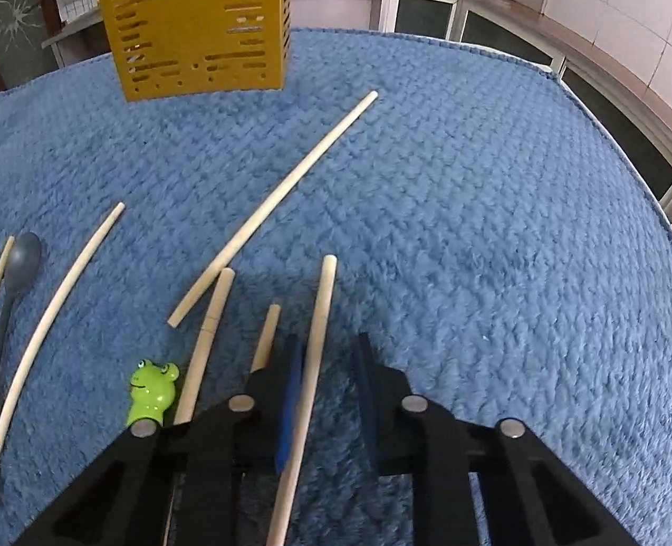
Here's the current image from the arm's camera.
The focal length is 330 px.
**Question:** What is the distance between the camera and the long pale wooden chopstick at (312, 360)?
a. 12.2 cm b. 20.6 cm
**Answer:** a

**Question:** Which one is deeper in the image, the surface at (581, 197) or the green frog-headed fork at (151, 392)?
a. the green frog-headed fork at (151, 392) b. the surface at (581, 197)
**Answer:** b

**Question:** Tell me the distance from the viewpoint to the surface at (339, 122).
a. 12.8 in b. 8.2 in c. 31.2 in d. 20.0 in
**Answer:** b

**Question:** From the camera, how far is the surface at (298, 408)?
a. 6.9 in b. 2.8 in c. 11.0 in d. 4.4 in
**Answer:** d

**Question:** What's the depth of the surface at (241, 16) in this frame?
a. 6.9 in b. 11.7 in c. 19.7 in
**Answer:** a

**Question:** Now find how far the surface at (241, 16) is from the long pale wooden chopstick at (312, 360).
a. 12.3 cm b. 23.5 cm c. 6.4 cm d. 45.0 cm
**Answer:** b

